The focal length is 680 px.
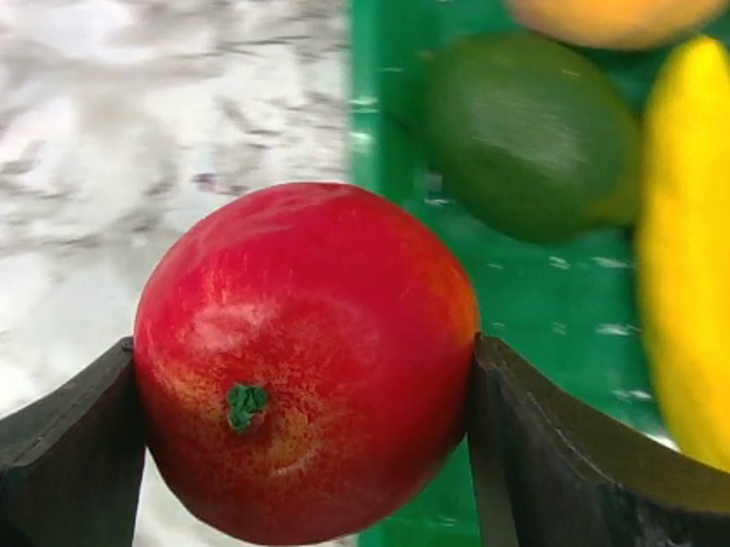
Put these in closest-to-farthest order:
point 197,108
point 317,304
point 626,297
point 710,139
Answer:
1. point 317,304
2. point 710,139
3. point 626,297
4. point 197,108

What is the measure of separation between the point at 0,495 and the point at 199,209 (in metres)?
0.258

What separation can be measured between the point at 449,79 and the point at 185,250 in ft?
0.448

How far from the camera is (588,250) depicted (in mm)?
275

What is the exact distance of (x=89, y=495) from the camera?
0.096m

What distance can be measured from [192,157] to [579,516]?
27.9cm

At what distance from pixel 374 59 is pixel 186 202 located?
0.434 feet

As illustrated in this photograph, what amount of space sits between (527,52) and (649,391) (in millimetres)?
142

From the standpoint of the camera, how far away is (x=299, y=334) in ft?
0.377

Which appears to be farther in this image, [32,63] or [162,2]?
[32,63]

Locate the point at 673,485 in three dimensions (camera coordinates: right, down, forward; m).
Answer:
(0.031, 0.021, 0.069)

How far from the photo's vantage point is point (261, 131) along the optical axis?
310 mm

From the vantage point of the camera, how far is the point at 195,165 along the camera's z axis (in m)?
0.319

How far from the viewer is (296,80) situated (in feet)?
0.999

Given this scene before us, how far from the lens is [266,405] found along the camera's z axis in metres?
0.115

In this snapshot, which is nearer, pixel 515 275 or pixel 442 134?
pixel 442 134

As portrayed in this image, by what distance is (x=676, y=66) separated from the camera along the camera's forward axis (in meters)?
0.223

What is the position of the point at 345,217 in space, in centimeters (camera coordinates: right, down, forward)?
(-0.4, -1.0, 12.7)

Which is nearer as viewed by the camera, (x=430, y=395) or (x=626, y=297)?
(x=430, y=395)

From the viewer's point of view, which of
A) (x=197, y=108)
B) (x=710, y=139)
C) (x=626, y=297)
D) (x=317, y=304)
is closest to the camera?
(x=317, y=304)

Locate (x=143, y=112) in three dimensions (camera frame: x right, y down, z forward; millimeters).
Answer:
(-107, -78, 325)

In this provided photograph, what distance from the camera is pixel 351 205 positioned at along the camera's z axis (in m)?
0.131

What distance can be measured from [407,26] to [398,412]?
7.46 inches
